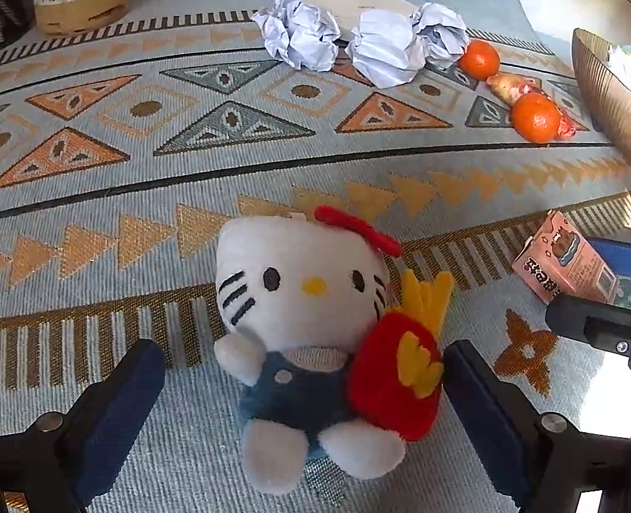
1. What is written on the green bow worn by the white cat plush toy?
The bow on the plush toy is red rather than green, and no writing is visible on it.
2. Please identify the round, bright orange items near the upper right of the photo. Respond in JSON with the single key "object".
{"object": "small oranges or mandarins"}
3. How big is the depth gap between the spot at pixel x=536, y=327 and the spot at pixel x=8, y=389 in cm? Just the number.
5.6
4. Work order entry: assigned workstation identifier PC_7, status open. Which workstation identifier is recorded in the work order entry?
The recorded workstation identifier is PC_7.
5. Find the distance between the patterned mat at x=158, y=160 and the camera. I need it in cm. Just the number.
17.3
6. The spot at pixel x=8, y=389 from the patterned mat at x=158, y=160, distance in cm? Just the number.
12.8
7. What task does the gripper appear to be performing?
The gripper appears to be positioned with its jaws on either side of a plush toy, seemingly in order to grasp it or set it down.
